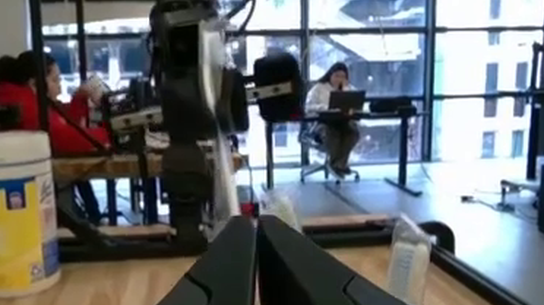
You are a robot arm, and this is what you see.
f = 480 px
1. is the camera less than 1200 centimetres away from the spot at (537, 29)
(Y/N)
Y
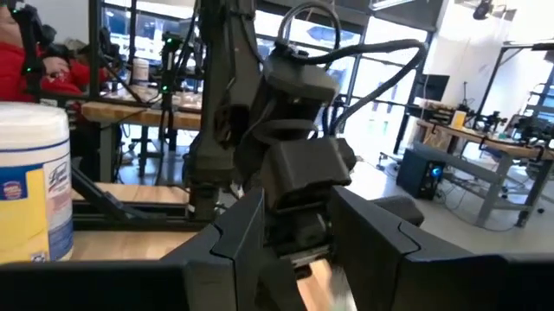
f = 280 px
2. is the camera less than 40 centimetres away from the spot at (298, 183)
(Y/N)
Y
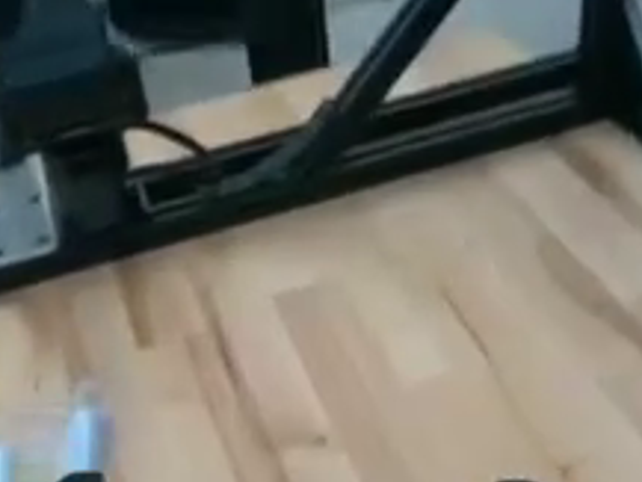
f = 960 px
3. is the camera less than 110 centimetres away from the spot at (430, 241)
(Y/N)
Y
